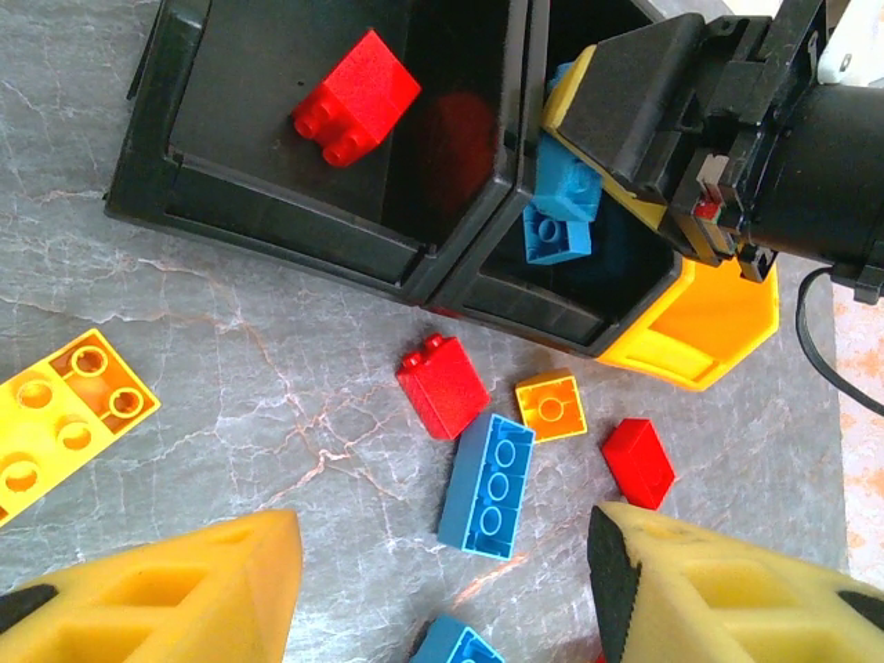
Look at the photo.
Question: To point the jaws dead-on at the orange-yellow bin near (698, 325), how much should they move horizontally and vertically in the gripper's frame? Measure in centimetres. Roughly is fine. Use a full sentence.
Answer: To center the orange-yellow bin near (698, 325) on the tool axis, the gripper moves 18 centimetres right and 9 centimetres down.

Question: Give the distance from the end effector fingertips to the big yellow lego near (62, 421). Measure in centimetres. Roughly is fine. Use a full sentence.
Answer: The distance from the fingertips to the big yellow lego near (62, 421) is 13 centimetres.

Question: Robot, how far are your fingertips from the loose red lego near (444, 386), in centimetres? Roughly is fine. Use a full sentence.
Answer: Measured at the fingertips, my distance to the loose red lego near (444, 386) is 16 centimetres.

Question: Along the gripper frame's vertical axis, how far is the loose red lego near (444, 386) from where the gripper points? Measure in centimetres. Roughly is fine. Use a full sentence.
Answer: The up/down offset of the loose red lego near (444, 386) from the tool axis, in the tool frame, is 6 centimetres down.

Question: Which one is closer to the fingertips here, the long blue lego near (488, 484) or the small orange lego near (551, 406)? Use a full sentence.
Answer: Between the long blue lego near (488, 484) and the small orange lego near (551, 406), the closer to the fingers is the long blue lego.

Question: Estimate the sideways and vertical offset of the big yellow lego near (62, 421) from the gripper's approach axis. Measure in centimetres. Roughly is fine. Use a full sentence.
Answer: To center the big yellow lego near (62, 421) on the tool axis, the gripper moves 11 centimetres left and 2 centimetres down.

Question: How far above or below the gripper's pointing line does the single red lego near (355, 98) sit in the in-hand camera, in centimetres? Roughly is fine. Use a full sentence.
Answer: In gripper coordinates, the vertical delta from the gripper's pointing axis to the single red lego near (355, 98) is 6 centimetres up.

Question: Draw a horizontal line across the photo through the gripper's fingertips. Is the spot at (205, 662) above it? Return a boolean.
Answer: False.

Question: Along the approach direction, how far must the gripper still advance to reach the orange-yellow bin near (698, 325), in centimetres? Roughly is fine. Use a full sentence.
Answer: Along the gripper's pointing direction, the orange-yellow bin near (698, 325) lies ahead of the fingertips by 28 centimetres.

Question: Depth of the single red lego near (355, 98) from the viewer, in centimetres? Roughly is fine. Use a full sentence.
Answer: Seen from the camera, the single red lego near (355, 98) lies at a depth of 22 centimetres.

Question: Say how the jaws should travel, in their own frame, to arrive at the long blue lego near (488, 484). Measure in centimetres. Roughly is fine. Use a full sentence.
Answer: The TCP reaches the long blue lego near (488, 484) after a tool-frame translation of 2 centimetres right, 10 centimetres down and 13 centimetres forward.

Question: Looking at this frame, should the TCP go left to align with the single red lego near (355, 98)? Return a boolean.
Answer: True

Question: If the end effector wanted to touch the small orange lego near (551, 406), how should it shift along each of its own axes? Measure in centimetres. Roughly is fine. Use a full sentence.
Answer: The fingertips will meet the small orange lego near (551, 406) after a gripper-frame move of 6 centimetres right, 9 centimetres down and 18 centimetres forward.

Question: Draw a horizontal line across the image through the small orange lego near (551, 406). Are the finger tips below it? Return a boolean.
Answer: True.

